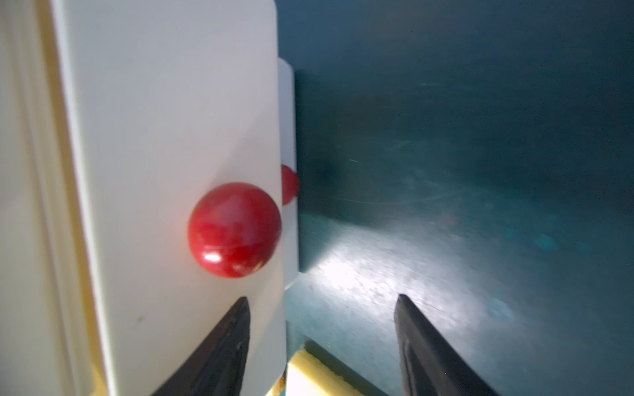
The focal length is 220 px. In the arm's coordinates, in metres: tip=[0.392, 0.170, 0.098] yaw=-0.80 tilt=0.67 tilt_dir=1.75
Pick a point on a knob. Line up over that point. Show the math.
Knob: pixel (235, 229)
Spot straight below the gripper: (381, 247)
Gap right in the image ≈ -0.029 m
Gap up in the image ≈ 0.034 m
Image right, in the arm's axes = (cos(yaw), sin(yaw)) = (cos(-0.80), sin(-0.80)) = (0.697, -0.717)
Image up, in the arm's axes = (-sin(yaw), cos(yaw)) = (0.717, 0.697)
Move = gap right · image right + gap up · image up = -0.029 · (0.697, -0.717) + 0.034 · (0.717, 0.697) = (0.004, 0.044) m
New position = tip + move = (0.392, 0.170) + (0.004, 0.044) = (0.396, 0.214) m
Length of the move = √(0.004² + 0.044²) = 0.044 m
Lined up before the move (within 0.02 m)? 0.044 ≥ 0.02, so no
